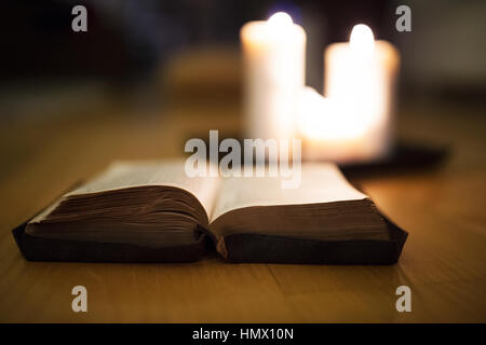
- Camera distance of the candle flame at 362,39?
(A) 37.3 cm
(B) 70.6 cm
- B
- Compute the depth of the right page of book at 277,194 in camera coordinates.
(A) 50.8 cm
(B) 169.1 cm
(C) 92.7 cm
- A
- Checking: how far is point 110,253 from my camera right now?
(A) 48.6 cm
(B) 82.3 cm
(C) 235.8 cm
(D) 139.3 cm
- A
- how far away is the open book at 212,216 from the camera in this shot
(A) 50.2 cm
(B) 97.0 cm
- A
- What depth does the camera see the lit candle at 353,101 at?
(A) 150.5 cm
(B) 76.0 cm
(C) 38.4 cm
(D) 298.0 cm
- B
- Please report the distance between the lens and point 79,283.
(A) 23.3 cm
(B) 32.8 cm
(C) 46.1 cm
- C
